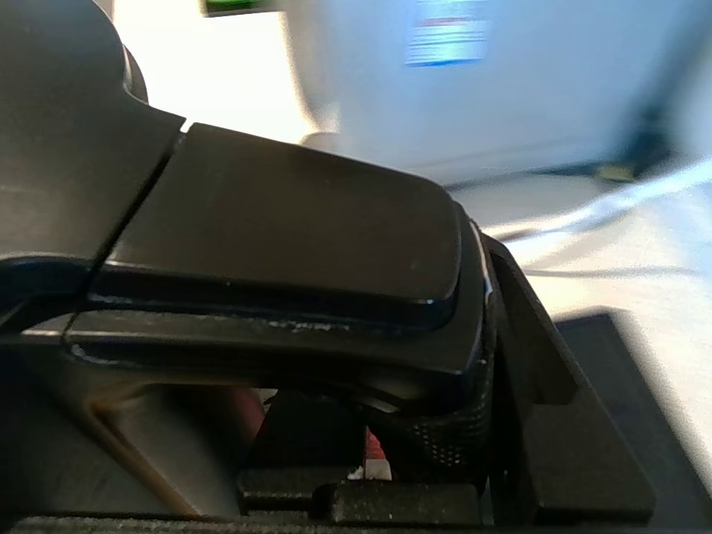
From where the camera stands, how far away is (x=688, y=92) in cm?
48.4

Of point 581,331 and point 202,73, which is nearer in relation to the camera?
point 581,331

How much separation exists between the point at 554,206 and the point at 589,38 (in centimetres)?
17.4

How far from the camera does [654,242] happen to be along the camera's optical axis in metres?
0.511

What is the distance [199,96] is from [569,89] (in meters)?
0.492

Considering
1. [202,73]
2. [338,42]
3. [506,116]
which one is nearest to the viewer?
[338,42]

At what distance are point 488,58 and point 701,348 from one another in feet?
1.132

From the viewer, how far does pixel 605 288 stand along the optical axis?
47.4cm

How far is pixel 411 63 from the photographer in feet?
1.304

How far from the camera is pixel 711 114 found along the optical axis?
46.1 centimetres

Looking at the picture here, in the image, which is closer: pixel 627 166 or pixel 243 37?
pixel 627 166

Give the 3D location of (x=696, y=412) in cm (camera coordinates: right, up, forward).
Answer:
(30.6, -13.1, 40.9)

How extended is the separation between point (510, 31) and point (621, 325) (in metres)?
0.293

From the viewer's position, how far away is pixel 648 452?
1.249 feet

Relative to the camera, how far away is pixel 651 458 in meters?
0.378

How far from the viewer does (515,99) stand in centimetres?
45.8

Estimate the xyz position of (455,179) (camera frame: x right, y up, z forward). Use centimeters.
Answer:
(10.9, 9.5, 51.7)

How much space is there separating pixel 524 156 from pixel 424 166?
0.122m

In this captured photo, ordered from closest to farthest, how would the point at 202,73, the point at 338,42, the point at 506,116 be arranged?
the point at 338,42 < the point at 506,116 < the point at 202,73

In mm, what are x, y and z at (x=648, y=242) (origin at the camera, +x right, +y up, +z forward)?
(325, 27, 511)

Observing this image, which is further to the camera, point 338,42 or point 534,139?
point 534,139

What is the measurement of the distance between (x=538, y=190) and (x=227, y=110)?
0.430 metres

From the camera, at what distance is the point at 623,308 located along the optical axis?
1.519ft
